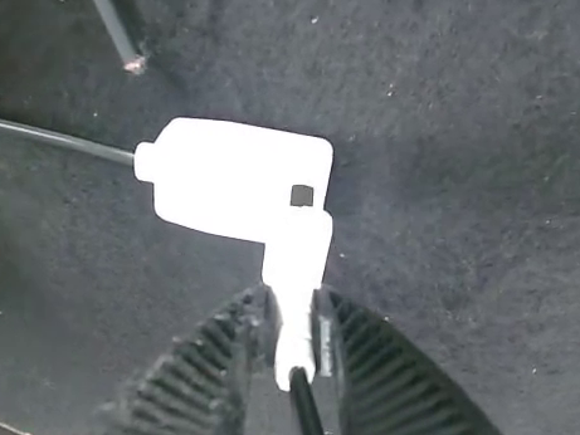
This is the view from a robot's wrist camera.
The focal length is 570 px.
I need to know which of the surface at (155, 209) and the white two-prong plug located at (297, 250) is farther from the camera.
surface at (155, 209)

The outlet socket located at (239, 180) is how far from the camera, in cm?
16.1

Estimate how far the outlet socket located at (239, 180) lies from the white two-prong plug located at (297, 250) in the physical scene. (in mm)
30

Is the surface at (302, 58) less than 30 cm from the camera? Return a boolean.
True

